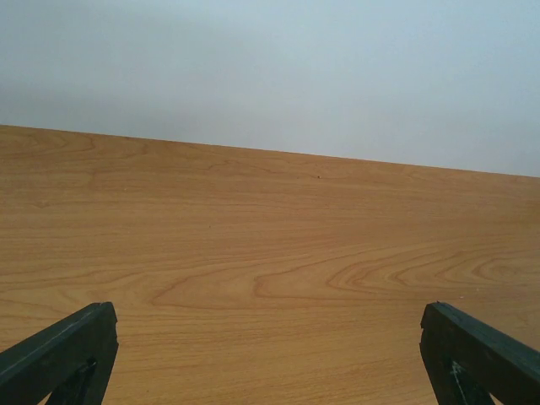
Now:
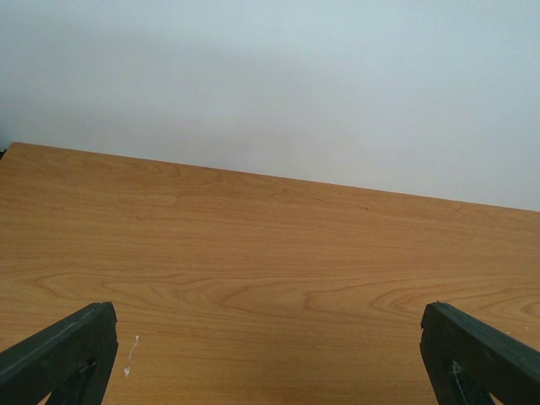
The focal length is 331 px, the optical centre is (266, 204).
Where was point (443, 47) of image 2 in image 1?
out of view
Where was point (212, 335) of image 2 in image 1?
[144, 341]
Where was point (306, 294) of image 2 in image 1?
[255, 279]
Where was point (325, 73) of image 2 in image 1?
[264, 15]
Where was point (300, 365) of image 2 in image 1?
[253, 363]
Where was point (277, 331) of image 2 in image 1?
[223, 326]
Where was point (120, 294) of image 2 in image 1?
[18, 305]
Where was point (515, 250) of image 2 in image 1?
[464, 212]
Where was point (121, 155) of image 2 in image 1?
[13, 125]
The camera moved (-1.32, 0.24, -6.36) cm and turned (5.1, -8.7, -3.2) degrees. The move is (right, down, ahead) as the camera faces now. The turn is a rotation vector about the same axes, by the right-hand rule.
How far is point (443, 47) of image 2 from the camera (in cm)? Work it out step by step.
Match in image 1: out of view, so can't triangulate
Estimated depth ≈ 38.5 cm
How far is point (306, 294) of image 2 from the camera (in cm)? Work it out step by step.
Match in image 1: (255, 279)
Lens distortion: small
Corrected for the turn = (255, 279) rotated by (-5.1, 8.7, 3.2) degrees = (301, 312)
Disparity in y = 312 - 294 = 18 px
Pixels from centre = 312 - 204 = 108 px
Depth = (focal length × move down - pixels from centre × move ahead) / disparity = (331 × 0.24 - 108 × (-6.36)) / 18 = (79.44 - (-686.88)) / 18 = 766.32 / 18 = 42.6 cm
